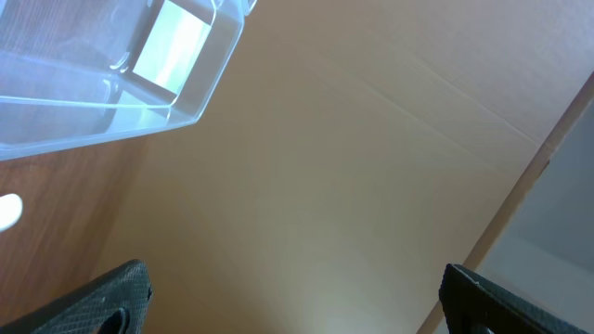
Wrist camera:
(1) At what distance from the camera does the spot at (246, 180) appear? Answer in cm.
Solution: 59.2 cm
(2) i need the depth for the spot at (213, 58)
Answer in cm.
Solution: 37.2 cm
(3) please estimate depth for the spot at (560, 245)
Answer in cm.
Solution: 60.3 cm
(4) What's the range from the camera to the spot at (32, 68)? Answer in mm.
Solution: 221 mm
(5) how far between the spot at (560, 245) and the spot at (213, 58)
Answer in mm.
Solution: 739 mm
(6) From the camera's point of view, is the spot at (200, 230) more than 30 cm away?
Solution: Yes
